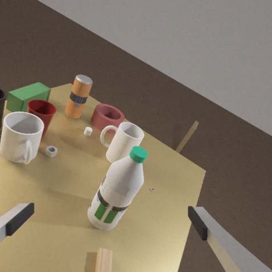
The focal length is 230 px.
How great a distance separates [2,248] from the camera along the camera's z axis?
0.37m

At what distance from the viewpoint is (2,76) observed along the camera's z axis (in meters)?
2.26

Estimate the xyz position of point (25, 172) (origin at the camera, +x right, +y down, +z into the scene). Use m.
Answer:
(-0.243, 0.080, 0.502)

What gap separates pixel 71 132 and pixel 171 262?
1.395 ft

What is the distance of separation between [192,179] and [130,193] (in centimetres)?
39.4

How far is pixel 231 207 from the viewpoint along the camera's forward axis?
85.77 inches

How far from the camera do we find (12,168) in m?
0.49

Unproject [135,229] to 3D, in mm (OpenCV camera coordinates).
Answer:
(-1, 205, 512)

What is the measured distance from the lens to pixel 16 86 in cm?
221.6

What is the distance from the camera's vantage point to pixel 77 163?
59.4 cm

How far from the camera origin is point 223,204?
2.17m

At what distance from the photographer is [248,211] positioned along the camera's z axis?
7.369ft

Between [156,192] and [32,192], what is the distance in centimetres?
31.9

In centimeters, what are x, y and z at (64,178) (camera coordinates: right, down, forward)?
(-16.7, 10.0, 53.6)

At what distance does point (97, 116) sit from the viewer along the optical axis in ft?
2.44

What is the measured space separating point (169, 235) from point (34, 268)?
296 millimetres

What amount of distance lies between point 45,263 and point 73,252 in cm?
5.2

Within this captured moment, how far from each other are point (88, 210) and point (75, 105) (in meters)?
0.35
